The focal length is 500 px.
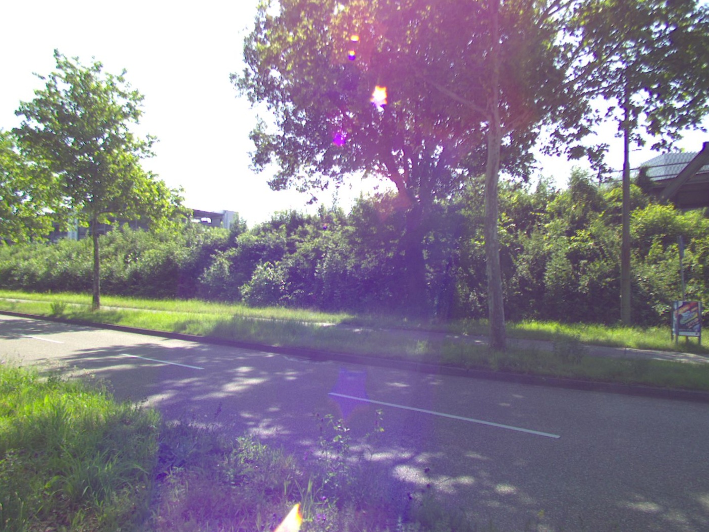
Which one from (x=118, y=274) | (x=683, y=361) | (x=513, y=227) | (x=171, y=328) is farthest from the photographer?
(x=118, y=274)

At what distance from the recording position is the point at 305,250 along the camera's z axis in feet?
104

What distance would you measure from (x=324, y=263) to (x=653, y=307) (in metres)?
15.8

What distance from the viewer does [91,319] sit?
18.5 meters

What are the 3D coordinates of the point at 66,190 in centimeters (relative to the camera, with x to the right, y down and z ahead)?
(-1167, -297, 1947)

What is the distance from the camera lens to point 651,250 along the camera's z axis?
72.7ft

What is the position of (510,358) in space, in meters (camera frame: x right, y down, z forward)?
(2.86, 1.66, 9.61)

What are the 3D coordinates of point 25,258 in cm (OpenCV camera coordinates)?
(-4111, -92, 5978)

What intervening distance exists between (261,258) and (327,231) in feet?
16.7

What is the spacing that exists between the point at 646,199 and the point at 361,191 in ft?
54.6

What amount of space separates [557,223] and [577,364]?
14.1 metres

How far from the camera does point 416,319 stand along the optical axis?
75.9 ft

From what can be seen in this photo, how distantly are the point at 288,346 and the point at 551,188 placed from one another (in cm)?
2005

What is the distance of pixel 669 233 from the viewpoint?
72.3ft

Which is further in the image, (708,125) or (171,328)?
(171,328)

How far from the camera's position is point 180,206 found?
23.6m

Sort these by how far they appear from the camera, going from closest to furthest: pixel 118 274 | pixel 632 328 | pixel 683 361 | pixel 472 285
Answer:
pixel 683 361 → pixel 632 328 → pixel 472 285 → pixel 118 274

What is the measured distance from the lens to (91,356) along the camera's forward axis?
10.3 meters

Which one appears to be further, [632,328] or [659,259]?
[659,259]

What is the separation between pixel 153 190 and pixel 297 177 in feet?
23.8

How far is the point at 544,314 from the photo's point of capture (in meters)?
20.4

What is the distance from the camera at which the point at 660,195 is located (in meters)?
26.4

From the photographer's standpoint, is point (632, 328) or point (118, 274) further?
point (118, 274)
